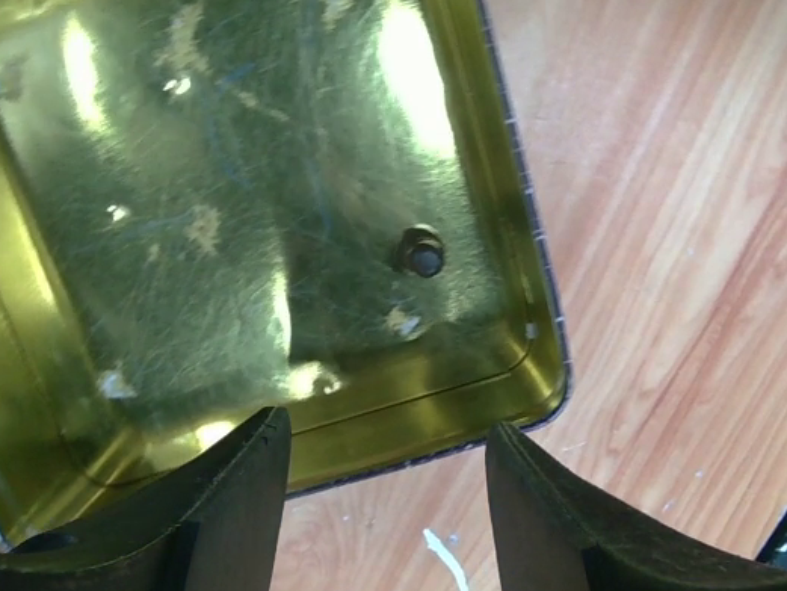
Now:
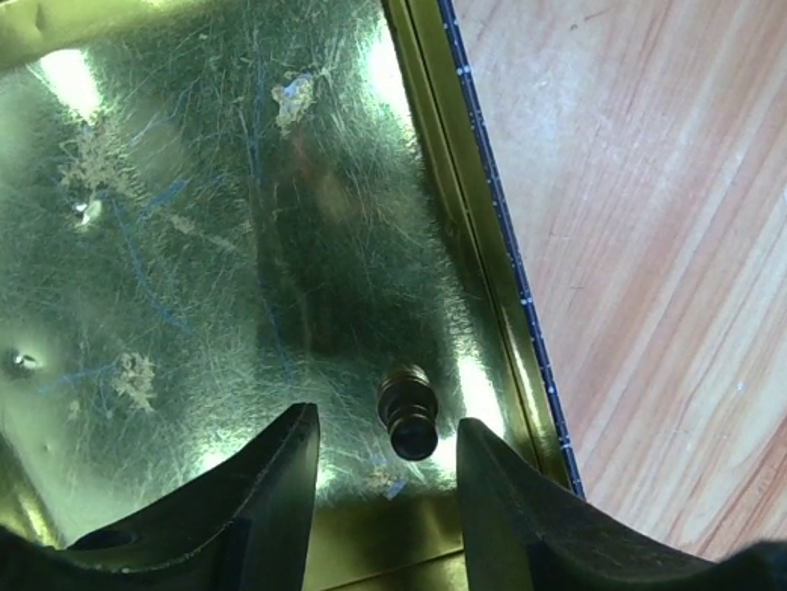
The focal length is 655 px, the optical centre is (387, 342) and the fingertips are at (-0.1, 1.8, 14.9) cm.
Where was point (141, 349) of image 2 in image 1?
[210, 202]
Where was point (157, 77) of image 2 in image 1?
out of view
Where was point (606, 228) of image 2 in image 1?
[581, 113]
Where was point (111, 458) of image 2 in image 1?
[180, 295]
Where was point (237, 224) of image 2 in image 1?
[291, 100]
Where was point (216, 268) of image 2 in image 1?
[273, 135]
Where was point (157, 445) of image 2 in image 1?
[219, 283]
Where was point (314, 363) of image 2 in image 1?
[347, 216]
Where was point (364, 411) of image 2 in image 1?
[385, 258]
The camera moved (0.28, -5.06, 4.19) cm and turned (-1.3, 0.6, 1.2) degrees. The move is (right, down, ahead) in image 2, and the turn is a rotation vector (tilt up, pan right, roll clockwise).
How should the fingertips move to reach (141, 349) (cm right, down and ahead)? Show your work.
Match in image 1: (210, 202)
Lens distortion: small
Corrected for the turn = (210, 202) rotated by (1.3, -0.6, -1.2) degrees = (199, 190)
Disparity in y = 190 - 349 = -159 px
Pixels from centre = 190 - 342 = -152 px
Depth = (focal length * move down - pixels from centre * move ahead) / disparity = (655 * (-5.06) - (-152) * 4.19) / (-159) = (-3314.3 - (-636.88)) / (-159) = -2677.42 / (-159) = 16.8 cm
Right of the camera = (x - centre x) * depth / focal length = (141 - 387) * 16.8 / 655 = -6.3 cm
Down from the camera = (y - centre y) * depth / focal length = (349 - 342) * 16.8 / 655 = 0.2 cm
Offset = (right, down, depth) - fingertips = (-6.3, 0.2, 16.8) - (-0.1, 1.8, 14.9) = (-6.2, -1.6, 1.9) cm
Is that point where the fingertips would close? no
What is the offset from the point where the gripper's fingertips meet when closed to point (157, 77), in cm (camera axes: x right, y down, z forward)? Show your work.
Match in image 1: out of view, so can't triangulate
Depth: about 14.9 cm
Right of the camera = (x - centre x) * depth / focal length = (157 - 387) * 14.9 / 655 = -5.2 cm
Down from the camera = (y - centre y) * depth / focal length = (77 - 342) * 14.9 / 655 = -6.0 cm
Offset = (right, down, depth) - fingertips = (-5.2, -6.0, 14.9) - (-0.1, 1.8, 14.9) = (-5.1, -7.8, 0.0) cm
Is that point where the fingertips would close? no
